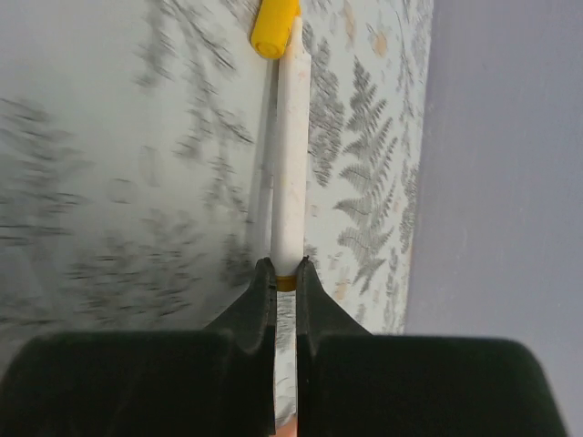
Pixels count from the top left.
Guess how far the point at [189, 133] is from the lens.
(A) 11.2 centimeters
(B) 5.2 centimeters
A

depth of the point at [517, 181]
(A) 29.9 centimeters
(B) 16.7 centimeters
A

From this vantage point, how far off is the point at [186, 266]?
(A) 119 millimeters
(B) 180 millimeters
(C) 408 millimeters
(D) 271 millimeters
A

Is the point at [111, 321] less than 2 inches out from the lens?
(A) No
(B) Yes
A

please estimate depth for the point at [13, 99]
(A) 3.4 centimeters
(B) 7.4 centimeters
B

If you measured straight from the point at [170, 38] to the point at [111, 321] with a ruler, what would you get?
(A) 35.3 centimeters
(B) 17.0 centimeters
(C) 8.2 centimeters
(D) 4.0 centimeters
C

